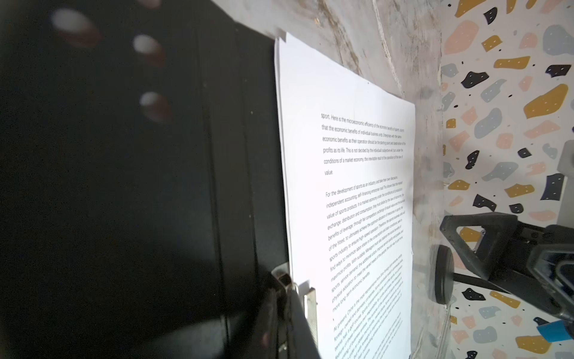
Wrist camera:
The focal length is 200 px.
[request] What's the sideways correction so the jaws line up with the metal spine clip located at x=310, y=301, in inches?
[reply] 0.7 in right.
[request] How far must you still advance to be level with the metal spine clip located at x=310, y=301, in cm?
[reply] 1.5 cm.
